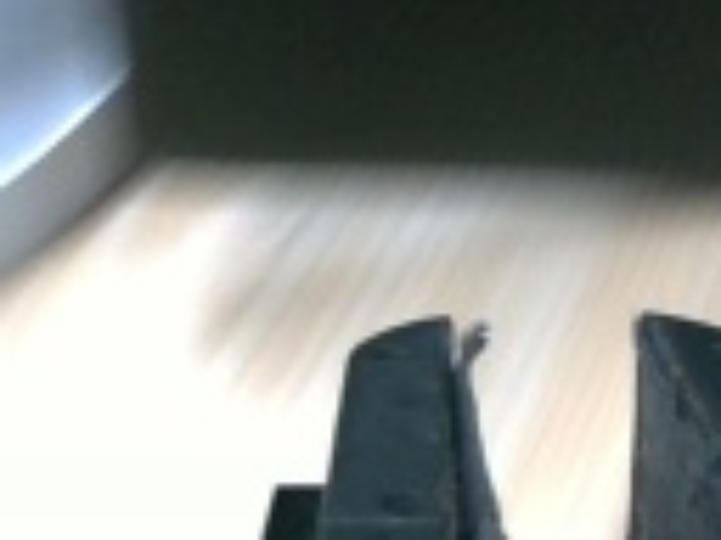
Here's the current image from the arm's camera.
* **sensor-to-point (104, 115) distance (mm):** 186
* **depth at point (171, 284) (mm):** 183
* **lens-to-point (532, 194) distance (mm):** 182
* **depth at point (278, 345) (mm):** 175
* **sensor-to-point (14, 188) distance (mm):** 181
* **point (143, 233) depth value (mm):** 189
